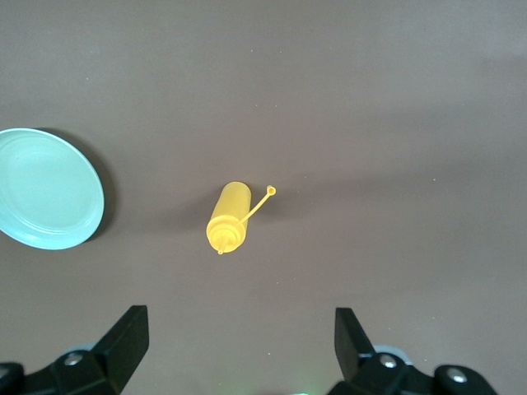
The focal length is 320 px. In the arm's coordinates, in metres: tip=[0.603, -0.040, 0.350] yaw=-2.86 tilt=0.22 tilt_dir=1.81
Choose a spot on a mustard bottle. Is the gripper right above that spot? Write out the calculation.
Mustard bottle: at (228, 217)
Where the gripper would land: (257, 163)
Gap right in the image ≈ -0.033 m
Gap up in the image ≈ -0.034 m
Image right, in the arm's axes = (cos(yaw), sin(yaw)) = (cos(-2.86), sin(-2.86)) = (-0.961, -0.278)
Image up, in the arm's axes = (-sin(yaw), cos(yaw)) = (0.278, -0.961)
Move = gap right × image right + gap up × image up = -0.033 × (-0.961, -0.278) + (-0.034) × (0.278, -0.961) = (0.022, 0.042) m
New position = tip + move = (0.603, -0.040) + (0.022, 0.042) = (0.625, 0.002) m
Distance to move = √(0.022² + 0.042²) = 0.047 m
Lined up (within 0.02 m)? 0.047 ≥ 0.02, so no
